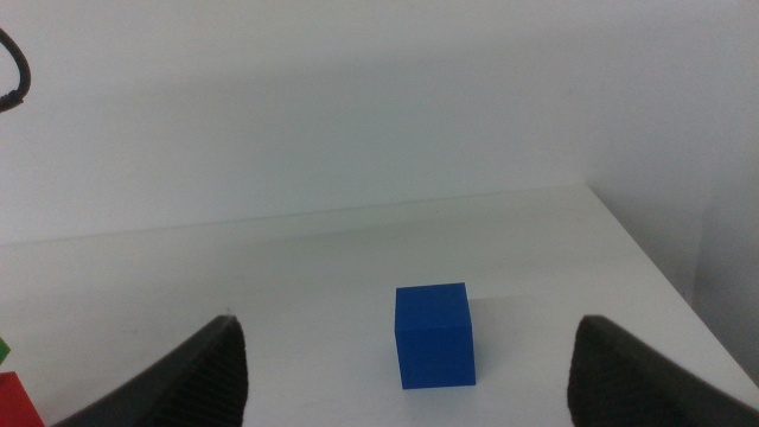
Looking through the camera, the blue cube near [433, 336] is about 34.1 cm away.
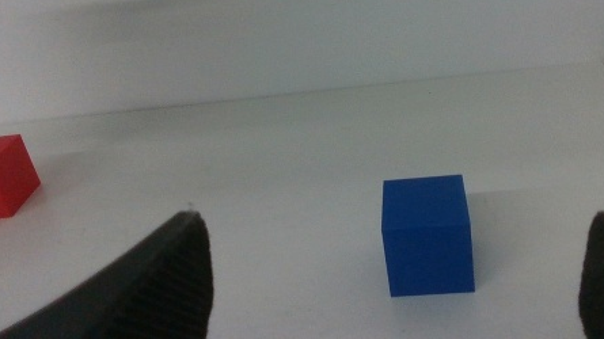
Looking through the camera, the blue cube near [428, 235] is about 33.9 cm away.
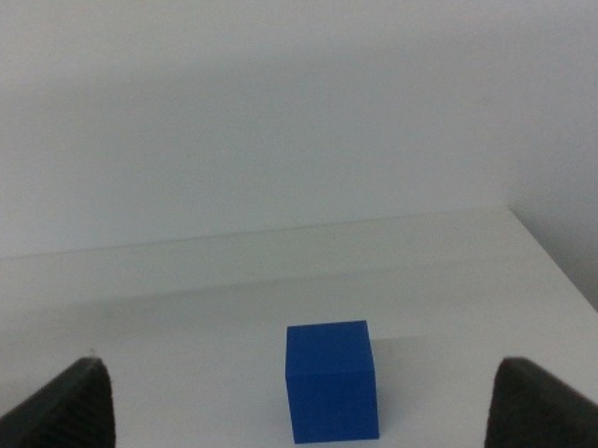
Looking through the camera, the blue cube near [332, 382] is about 34.1 cm away.
